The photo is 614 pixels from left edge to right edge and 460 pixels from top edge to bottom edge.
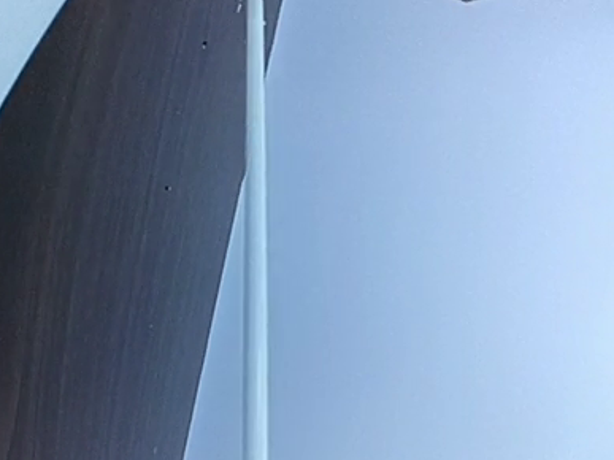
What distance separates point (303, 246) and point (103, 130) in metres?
0.415

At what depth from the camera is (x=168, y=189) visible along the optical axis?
345mm

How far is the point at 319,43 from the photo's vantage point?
0.589m

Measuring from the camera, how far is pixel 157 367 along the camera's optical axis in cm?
42.3

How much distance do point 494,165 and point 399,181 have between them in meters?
0.117

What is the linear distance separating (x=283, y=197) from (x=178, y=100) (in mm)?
309

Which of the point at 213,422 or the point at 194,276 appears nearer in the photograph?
the point at 194,276

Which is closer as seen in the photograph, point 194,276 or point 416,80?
point 194,276

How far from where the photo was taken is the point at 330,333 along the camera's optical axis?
2.121 ft

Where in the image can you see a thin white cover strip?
(249, 291)

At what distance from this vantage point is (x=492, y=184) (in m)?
0.610

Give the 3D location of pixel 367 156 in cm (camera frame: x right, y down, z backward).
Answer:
(6.9, -8.4, -61.0)

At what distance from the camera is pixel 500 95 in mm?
593

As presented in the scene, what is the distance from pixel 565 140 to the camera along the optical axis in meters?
0.597

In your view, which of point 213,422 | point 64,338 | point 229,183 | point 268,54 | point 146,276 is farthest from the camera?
point 213,422

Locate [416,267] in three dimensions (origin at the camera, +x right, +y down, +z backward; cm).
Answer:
(13.0, 4.3, -63.0)

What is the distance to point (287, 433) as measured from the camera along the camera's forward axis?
0.672 m

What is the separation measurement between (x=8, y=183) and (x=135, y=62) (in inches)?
4.06
